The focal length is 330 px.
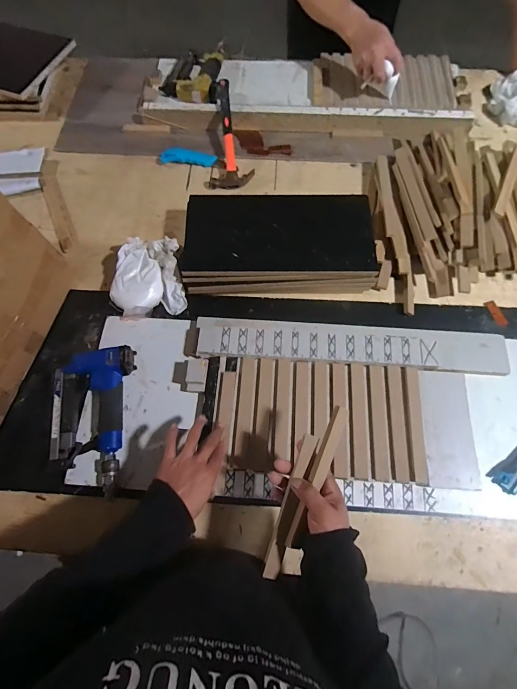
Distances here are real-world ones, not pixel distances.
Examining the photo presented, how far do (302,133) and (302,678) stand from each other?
0.95 meters

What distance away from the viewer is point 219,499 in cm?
52.1

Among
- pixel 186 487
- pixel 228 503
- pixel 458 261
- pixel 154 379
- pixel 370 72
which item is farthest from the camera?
pixel 370 72

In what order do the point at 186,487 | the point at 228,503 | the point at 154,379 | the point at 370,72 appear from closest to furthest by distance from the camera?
the point at 186,487
the point at 228,503
the point at 154,379
the point at 370,72

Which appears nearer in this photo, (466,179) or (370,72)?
(466,179)

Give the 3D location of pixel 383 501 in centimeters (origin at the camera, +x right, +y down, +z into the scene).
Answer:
(19.5, 24.4, 52.0)

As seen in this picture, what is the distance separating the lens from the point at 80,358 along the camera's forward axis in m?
0.57

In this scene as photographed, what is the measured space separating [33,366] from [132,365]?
19.9 cm

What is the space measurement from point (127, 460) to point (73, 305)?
331mm

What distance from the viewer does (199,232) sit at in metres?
0.64

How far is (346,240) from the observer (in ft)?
2.06

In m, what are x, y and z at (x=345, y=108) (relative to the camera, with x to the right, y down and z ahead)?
(0.204, -0.555, 0.785)

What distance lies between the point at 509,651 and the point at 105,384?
60.76 inches

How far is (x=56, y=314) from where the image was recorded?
64.8cm

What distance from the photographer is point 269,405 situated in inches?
21.82

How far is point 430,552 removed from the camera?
1.686 feet

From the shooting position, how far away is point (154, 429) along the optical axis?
1.843 feet

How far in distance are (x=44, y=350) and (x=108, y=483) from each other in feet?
0.95

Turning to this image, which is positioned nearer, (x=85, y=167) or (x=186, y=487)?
(x=186, y=487)

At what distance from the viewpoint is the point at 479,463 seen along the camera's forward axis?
54.4 centimetres

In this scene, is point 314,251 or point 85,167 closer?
point 314,251

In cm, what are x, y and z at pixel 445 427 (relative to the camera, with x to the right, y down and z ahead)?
(30.7, 13.6, 54.9)

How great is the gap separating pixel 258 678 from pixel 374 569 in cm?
34.5
